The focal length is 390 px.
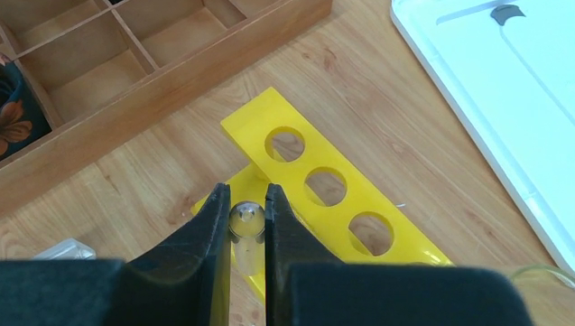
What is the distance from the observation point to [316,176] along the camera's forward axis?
0.251 meters

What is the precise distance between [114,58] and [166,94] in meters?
0.087

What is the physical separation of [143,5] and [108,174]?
15.0 centimetres

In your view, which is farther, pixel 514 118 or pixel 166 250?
pixel 514 118

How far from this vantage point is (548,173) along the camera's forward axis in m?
0.300

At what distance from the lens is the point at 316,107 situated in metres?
0.327

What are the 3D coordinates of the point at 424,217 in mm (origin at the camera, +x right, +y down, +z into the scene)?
(99, 39, 289)

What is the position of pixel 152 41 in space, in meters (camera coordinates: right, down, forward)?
(-0.128, -0.115, 0.353)

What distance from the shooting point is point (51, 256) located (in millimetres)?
240

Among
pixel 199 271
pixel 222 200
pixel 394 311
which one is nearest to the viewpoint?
pixel 394 311

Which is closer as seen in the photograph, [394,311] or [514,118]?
[394,311]

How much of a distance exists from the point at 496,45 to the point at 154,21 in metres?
0.311

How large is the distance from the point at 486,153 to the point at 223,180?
0.201 m

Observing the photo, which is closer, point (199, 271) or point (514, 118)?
point (199, 271)

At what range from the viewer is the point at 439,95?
335 mm

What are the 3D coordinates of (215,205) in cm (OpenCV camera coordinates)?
(-2.2, 1.3, 11.7)

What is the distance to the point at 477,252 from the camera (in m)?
0.278

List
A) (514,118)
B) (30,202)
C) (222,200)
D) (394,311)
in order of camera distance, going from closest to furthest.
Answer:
(394,311)
(222,200)
(30,202)
(514,118)

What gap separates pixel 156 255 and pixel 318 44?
1.013ft

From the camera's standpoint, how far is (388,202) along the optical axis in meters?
0.197

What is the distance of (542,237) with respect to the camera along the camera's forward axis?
27.6 cm

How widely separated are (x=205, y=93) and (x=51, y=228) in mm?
159

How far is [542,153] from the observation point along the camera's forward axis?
308 millimetres
